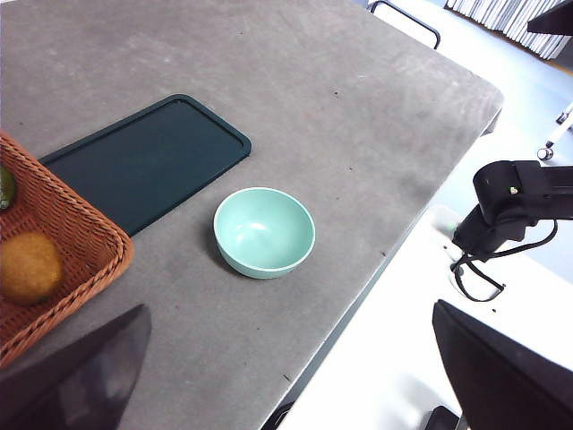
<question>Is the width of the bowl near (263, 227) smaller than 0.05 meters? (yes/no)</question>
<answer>no</answer>
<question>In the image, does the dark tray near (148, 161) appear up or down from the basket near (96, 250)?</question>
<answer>up</answer>
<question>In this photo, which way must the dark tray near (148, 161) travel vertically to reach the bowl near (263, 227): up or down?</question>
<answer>down</answer>
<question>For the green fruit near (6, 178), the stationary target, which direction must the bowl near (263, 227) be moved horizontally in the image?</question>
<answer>left</answer>
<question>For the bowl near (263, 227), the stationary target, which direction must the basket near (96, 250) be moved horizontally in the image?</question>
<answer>right</answer>
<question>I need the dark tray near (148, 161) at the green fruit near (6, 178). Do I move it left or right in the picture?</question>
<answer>left</answer>
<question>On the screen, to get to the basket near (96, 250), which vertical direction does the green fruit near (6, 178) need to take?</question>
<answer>down</answer>
